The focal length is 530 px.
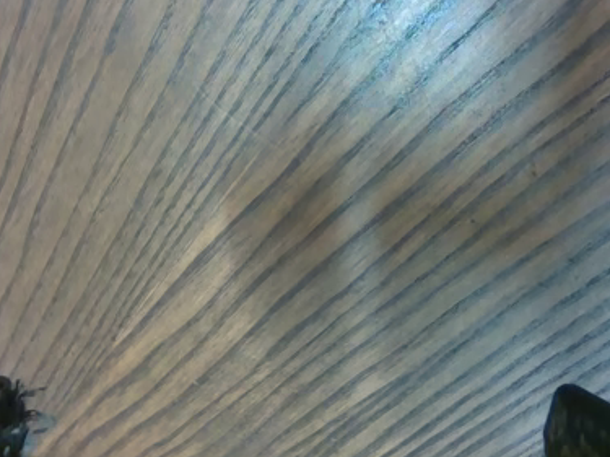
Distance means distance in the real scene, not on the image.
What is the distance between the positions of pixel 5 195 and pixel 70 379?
7.6cm

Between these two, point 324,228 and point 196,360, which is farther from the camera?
point 196,360

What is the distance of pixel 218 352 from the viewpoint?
17.5 cm

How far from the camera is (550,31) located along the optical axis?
0.367 feet

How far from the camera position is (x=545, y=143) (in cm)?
12.0

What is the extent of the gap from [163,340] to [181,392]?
0.021m

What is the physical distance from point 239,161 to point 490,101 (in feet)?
0.220

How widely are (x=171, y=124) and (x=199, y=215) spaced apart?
0.092ft

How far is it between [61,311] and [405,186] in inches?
5.40

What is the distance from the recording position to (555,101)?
0.116m

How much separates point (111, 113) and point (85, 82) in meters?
0.012

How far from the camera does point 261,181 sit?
0.483 ft

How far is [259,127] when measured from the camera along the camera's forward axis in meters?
0.142

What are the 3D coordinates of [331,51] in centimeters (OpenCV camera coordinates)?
(0.6, -4.3, 12.8)

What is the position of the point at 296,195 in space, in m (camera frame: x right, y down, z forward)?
(-0.002, -0.009, 0.145)

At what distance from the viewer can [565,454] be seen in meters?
0.090

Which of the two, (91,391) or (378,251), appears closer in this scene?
(378,251)

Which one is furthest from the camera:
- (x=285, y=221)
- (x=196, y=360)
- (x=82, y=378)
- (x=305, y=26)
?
(x=82, y=378)

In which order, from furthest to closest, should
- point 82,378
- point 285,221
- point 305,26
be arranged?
point 82,378 → point 285,221 → point 305,26

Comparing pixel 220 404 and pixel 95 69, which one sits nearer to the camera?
pixel 95 69

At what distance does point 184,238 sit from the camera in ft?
0.536

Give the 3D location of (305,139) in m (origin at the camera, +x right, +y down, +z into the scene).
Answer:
(0.000, -0.024, 0.138)

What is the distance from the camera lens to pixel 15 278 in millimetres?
196
